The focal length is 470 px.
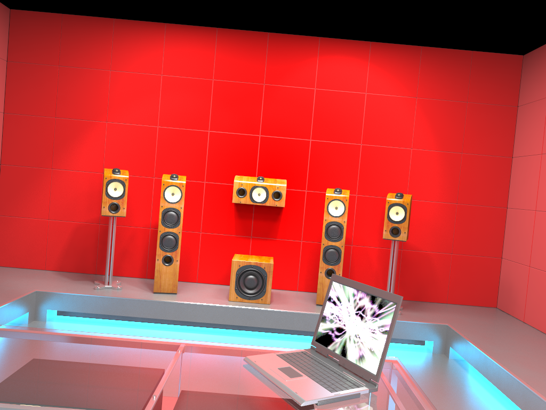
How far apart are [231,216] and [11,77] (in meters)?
2.52

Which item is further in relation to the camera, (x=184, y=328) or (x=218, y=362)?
(x=184, y=328)

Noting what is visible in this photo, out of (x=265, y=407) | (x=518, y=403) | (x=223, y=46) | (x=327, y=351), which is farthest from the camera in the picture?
(x=223, y=46)

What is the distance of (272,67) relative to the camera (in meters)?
4.60

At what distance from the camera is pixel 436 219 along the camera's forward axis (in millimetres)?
4679

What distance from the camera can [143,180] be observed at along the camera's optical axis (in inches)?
183

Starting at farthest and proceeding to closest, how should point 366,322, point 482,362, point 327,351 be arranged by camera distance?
point 482,362 → point 327,351 → point 366,322

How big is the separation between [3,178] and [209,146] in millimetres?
2041

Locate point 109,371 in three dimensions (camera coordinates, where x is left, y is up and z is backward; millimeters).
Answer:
(479, -485, -1381)

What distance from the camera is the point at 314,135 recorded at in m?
4.64

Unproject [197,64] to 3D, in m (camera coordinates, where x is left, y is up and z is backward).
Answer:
(0.73, 1.36, -4.59)

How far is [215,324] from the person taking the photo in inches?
162

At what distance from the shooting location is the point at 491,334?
3.74 meters

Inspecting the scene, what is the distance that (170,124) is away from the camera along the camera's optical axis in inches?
182

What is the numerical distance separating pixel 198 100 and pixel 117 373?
358 centimetres

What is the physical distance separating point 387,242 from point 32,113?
369cm

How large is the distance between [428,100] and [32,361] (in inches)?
165

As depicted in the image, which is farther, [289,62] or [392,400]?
[289,62]

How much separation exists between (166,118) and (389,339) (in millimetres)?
3717

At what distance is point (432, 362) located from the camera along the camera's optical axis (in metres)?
3.70

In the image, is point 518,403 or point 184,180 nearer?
point 518,403

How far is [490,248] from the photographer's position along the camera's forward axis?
15.4 feet

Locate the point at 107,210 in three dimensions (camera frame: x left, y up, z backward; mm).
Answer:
(1423, -44, -4079)
